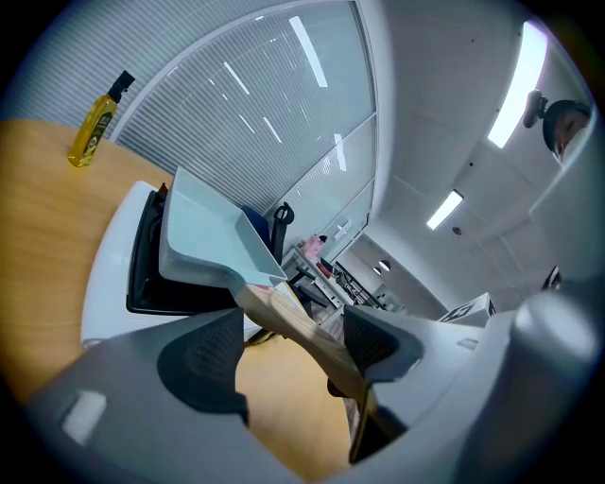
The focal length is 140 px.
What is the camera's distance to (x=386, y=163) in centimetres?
196.8

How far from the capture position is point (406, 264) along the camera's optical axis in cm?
322.4

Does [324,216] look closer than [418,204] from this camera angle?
Yes

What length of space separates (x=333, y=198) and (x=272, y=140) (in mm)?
1099

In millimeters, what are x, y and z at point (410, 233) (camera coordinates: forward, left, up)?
(3138, -2828, 178)

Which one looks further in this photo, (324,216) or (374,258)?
(374,258)

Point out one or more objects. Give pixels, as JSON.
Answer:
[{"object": "pale blue-green rectangular pan", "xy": [203, 237]}]

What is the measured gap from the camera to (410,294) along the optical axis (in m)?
3.652

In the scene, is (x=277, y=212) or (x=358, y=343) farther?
(x=277, y=212)

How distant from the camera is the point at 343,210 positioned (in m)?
2.137

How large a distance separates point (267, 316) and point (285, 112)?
103.9cm

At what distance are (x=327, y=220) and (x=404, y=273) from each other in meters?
3.249

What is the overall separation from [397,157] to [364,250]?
2.953 m

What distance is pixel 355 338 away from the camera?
0.231 feet

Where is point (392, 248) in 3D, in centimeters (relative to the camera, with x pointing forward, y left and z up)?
(344.2, -247.1, -19.6)

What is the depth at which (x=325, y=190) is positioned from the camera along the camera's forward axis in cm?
151.7

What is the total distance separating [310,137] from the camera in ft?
3.077

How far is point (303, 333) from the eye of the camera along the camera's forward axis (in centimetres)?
7.3
